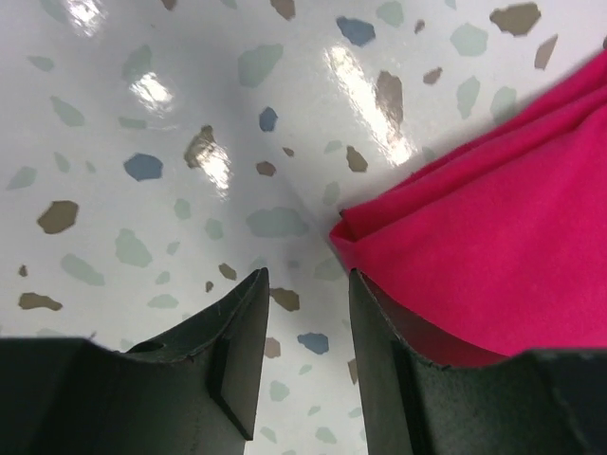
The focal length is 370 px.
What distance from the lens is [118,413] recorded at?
1.61 inches

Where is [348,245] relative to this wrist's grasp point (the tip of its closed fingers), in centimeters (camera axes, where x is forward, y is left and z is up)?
(0.2, -1.7, 1.3)

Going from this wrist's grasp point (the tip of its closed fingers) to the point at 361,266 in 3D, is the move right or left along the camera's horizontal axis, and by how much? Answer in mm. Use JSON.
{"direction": "right", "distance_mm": 22}

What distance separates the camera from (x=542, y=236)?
150mm

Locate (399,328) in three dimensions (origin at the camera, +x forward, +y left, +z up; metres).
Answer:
(0.086, -0.021, -0.022)

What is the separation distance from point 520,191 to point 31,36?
19.4 cm

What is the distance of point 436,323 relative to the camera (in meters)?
0.159

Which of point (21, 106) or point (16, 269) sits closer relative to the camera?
point (21, 106)

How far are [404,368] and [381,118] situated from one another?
4.75 inches

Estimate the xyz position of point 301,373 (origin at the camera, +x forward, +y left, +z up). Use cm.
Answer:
(20.6, 0.6, -7.7)

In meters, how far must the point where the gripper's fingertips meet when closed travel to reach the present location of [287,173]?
0.047

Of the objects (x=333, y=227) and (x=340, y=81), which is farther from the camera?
(x=333, y=227)

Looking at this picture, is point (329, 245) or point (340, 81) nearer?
point (340, 81)

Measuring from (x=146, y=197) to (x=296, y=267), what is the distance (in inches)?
2.95

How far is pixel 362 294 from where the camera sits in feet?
0.377

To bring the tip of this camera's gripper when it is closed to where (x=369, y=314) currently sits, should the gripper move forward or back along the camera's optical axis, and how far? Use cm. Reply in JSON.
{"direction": "back", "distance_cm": 5.0}

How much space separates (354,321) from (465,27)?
0.124 meters

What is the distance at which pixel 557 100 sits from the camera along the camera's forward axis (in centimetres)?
15.4

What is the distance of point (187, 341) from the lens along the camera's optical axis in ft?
0.253

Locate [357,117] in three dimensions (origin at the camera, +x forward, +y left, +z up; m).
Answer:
(0.158, -0.019, 0.049)

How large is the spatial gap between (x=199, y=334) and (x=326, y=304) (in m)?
0.114

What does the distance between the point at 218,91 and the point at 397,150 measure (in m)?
0.080

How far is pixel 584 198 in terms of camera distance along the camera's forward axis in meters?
0.149

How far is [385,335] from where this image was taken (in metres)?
0.082

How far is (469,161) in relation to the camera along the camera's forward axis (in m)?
0.150
